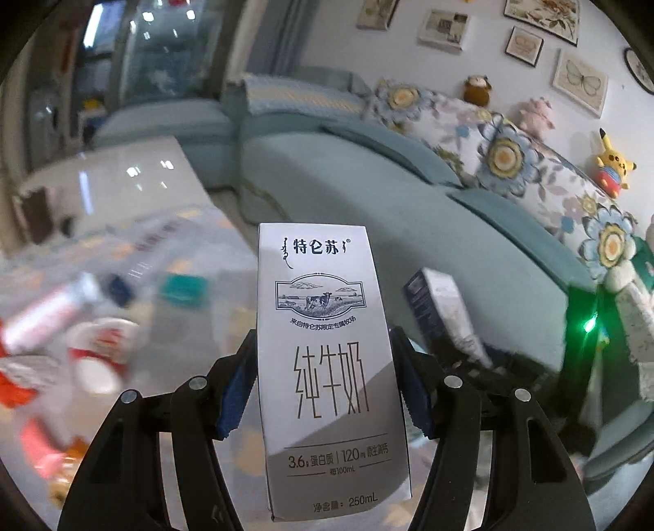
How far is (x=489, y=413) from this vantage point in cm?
6.0

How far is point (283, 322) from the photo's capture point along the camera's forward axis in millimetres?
96

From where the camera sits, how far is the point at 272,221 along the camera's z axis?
90.8cm

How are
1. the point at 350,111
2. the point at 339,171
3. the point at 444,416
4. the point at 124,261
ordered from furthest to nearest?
the point at 350,111
the point at 339,171
the point at 124,261
the point at 444,416

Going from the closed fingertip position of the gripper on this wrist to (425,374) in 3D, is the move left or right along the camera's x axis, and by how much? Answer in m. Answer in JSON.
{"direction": "right", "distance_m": 0.035}

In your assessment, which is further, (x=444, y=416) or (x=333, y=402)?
(x=333, y=402)

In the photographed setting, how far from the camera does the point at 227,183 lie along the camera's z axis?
1.192m

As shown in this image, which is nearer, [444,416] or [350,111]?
[444,416]

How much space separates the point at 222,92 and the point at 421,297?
1.389m

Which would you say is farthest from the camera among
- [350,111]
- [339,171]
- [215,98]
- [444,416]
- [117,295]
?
[215,98]

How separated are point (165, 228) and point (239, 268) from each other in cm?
16.4

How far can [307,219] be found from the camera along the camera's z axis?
2.401 feet

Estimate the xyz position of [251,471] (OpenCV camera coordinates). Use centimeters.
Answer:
(-6.3, 16.9, 15.5)

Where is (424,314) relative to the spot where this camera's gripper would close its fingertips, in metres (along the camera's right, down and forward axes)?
(0.093, 0.007, 0.095)

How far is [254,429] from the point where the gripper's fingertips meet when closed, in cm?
13.7

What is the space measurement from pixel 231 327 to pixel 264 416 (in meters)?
0.201

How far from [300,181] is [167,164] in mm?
399

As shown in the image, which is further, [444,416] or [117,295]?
[117,295]

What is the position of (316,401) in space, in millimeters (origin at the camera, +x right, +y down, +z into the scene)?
(-4, 48, 84)

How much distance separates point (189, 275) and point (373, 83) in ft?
5.555

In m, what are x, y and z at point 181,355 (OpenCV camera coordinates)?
(-0.149, 0.087, 0.216)

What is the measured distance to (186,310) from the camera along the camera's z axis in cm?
25.8

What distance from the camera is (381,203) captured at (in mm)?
585

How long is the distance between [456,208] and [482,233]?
4.68 inches

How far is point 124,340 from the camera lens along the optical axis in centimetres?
18.9

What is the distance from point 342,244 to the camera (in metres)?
0.116

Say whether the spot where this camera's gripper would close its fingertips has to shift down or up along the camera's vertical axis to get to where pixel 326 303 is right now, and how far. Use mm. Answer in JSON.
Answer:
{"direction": "up", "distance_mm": 21}
